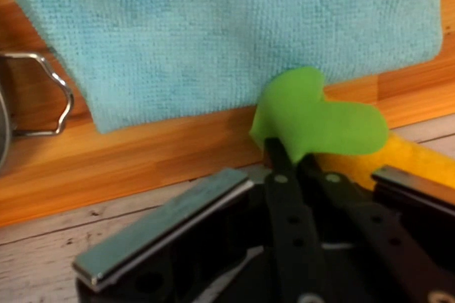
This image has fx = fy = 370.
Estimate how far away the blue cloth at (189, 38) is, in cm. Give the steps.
Real span: about 16.1 cm
Opposite edges: (43, 38), (441, 38)
Span in pixels = 441 - 43 = 398 px
Distance = focal length * real span / span in pixels = 370 * 16.1 / 398 = 15.0 cm
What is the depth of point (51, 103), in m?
0.160
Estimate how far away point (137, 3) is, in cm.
13.6
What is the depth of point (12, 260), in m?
0.179
